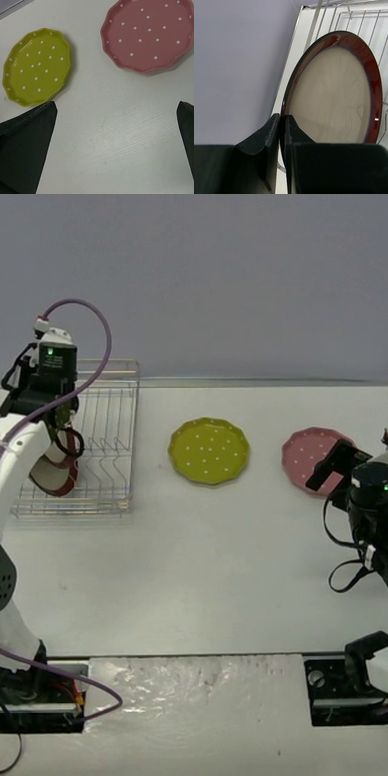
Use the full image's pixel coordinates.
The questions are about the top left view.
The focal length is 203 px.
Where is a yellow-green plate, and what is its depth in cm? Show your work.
Pixel: (37, 65)
Edges: (19, 104), (56, 30)
Size in pixels = √((56 − 19)² + (104 − 30)²) = 83 px
Physical size ≈ 19.2 cm
Distance from the camera = focal length × physical size ÷ size in pixels = 203 × 19.2 ÷ 83 = 47.0 cm
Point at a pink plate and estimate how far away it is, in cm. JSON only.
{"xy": [150, 28], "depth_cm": 41.6}
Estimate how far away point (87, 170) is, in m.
0.381
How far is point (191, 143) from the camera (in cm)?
11.9
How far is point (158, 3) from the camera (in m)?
0.426
